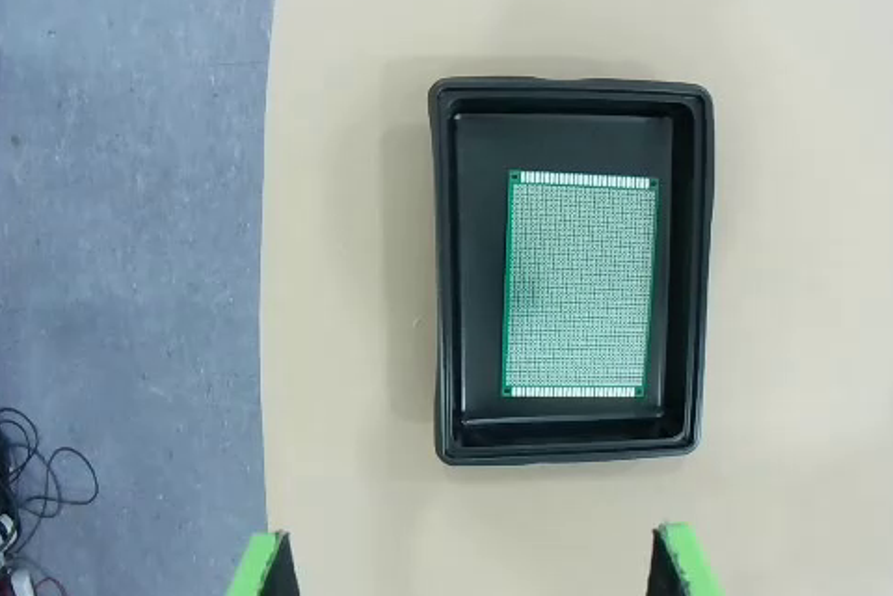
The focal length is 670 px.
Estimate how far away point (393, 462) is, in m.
0.369
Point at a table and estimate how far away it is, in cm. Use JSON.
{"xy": [882, 254], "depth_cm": 35.2}
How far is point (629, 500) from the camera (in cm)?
38.0
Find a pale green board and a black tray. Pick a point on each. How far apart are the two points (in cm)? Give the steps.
Pale green board: pixel (579, 284), depth: about 34.9 cm
Black tray: pixel (570, 449), depth: about 33.9 cm
Gap across the image: about 8.6 cm
Depth gap = 34.9 - 33.9 = 1.0 cm
Total distance = sqrt(gap across the image^2 + depth gap^2) = sqrt(8.6^2 + 1.0^2) = 8.7 cm
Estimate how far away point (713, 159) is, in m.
0.338
